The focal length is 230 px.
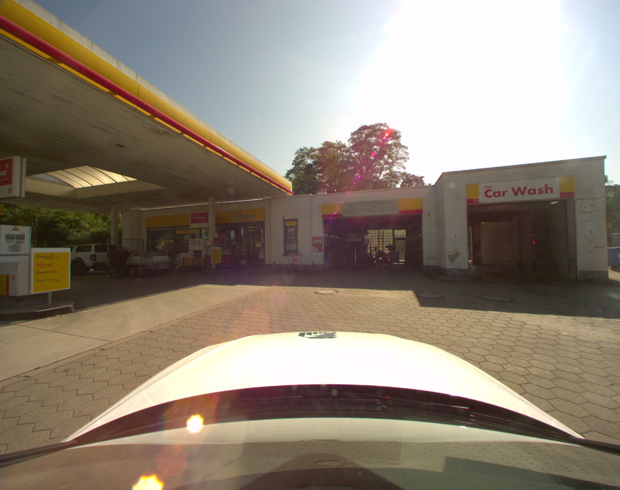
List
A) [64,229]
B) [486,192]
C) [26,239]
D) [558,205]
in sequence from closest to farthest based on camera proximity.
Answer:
[26,239]
[486,192]
[558,205]
[64,229]

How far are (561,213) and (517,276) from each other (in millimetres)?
3287

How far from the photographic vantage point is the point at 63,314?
533 centimetres

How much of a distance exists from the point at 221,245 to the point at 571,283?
1730cm

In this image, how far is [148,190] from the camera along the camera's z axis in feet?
42.4

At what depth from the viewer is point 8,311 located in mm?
5022

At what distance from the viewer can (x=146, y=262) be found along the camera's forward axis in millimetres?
11604

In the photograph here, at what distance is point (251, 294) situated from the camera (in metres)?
7.30

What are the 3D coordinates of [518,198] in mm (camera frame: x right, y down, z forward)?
(8087, -1761, 9204)

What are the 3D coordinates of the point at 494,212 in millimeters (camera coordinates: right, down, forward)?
(8858, -1519, 11433)

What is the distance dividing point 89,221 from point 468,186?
1306 inches

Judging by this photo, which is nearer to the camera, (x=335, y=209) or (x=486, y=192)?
(x=486, y=192)

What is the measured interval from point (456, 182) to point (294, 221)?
850 centimetres

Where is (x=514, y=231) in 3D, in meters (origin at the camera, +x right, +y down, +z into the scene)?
(11.92, -0.71, 13.84)

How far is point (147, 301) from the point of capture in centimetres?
665

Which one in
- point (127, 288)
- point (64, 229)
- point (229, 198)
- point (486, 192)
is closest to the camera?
point (127, 288)

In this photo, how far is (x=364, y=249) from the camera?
2059 cm

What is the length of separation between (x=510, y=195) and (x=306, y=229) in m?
9.48

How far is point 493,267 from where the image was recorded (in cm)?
1441

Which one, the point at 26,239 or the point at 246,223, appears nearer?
the point at 26,239

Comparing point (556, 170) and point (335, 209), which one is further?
point (335, 209)

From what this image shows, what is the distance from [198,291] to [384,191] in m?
10.2

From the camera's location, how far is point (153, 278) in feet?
38.9
